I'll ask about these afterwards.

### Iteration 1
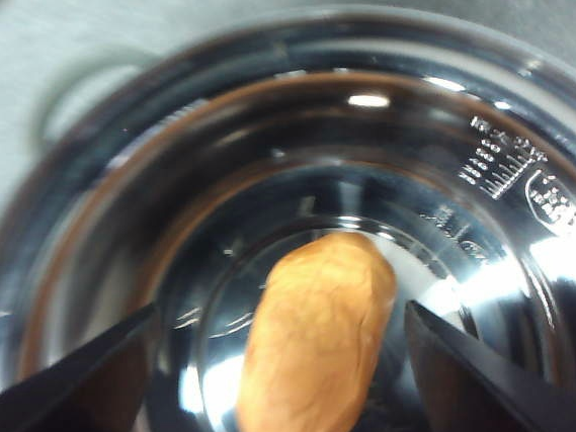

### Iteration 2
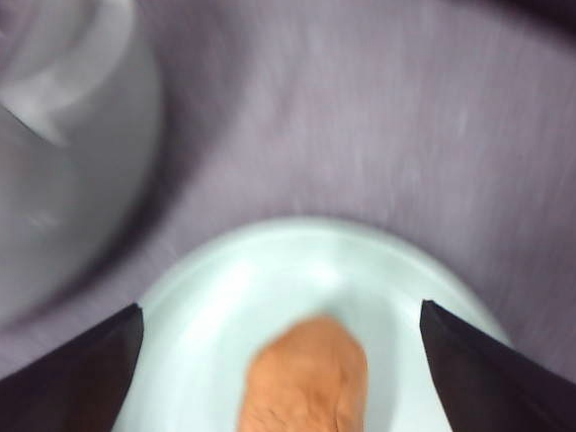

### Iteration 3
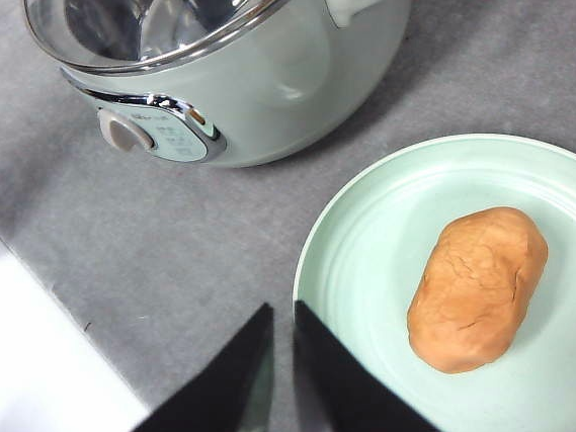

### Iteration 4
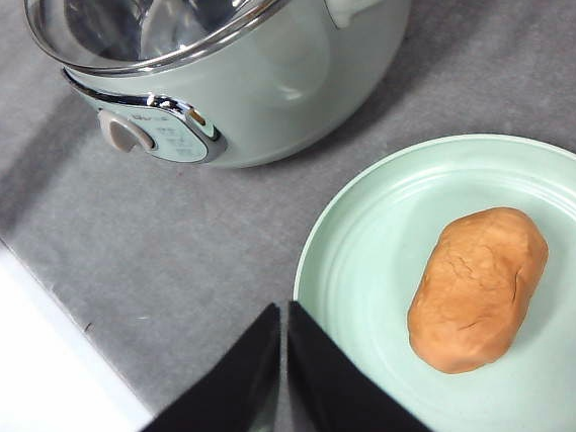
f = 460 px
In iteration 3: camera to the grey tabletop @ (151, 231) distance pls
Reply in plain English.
The scene depth at the grey tabletop @ (151, 231) is 0.373 m.
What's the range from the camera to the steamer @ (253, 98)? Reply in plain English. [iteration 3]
By my estimate, the steamer @ (253, 98) is 0.264 m from the camera.
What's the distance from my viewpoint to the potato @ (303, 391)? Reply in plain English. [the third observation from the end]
Relative to the camera, the potato @ (303, 391) sits at a depth of 0.177 m.
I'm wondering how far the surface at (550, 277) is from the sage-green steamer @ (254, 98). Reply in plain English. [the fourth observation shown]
The actual distance between the sage-green steamer @ (254, 98) and the surface at (550, 277) is close to 0.195 m.
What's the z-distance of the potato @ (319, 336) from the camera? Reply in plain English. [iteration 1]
The distance between the lens and the potato @ (319, 336) is 0.156 m.
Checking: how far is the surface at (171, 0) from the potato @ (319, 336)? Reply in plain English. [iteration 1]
The segment joining the surface at (171, 0) and the potato @ (319, 336) has a length of 0.284 m.
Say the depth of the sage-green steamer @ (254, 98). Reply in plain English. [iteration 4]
The distance between the lens and the sage-green steamer @ (254, 98) is 0.264 m.
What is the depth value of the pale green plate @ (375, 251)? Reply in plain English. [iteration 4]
The pale green plate @ (375, 251) is at a depth of 0.297 m.
